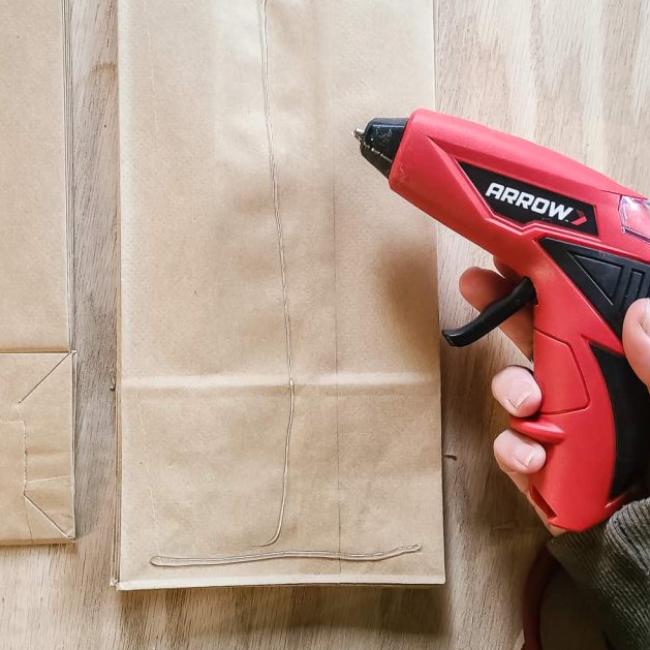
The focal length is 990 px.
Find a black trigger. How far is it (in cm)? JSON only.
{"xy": [492, 315], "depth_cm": 38.2}
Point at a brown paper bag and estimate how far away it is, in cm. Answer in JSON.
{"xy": [274, 251], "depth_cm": 41.2}
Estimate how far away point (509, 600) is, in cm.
42.2
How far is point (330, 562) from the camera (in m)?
0.410
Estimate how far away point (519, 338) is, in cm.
41.3
